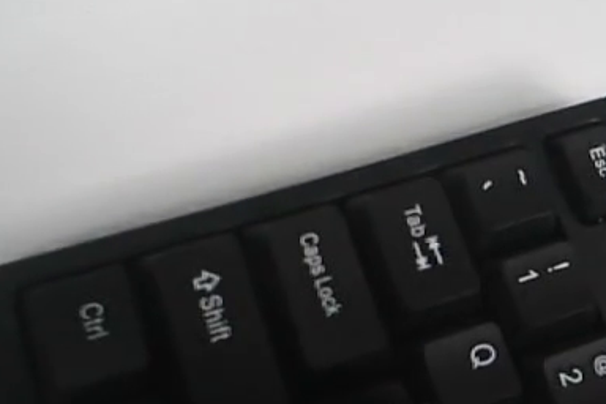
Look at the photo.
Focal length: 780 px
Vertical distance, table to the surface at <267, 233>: 17 mm
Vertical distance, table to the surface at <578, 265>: 20 mm
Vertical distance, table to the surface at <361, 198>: 17 mm
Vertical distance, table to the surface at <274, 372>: 18 mm
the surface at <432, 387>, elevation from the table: 20 mm
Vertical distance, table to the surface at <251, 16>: 0 mm
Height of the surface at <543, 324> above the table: 20 mm
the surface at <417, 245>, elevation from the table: 19 mm
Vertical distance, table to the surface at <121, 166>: 0 mm
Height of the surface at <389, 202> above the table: 18 mm
